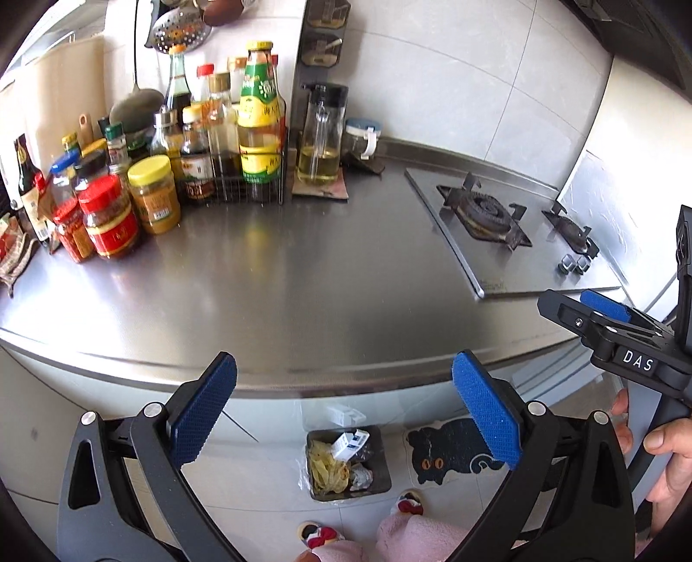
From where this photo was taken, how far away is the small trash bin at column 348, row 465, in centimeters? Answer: 60.4 centimeters
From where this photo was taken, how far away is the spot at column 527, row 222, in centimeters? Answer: 56.5 centimeters
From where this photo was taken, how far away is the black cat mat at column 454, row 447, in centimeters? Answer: 89.4 centimeters
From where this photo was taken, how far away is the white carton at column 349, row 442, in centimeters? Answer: 58.3 centimeters
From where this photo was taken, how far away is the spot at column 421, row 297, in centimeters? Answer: 34.2 centimeters
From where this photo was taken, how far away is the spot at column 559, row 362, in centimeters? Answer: 80.2 centimeters
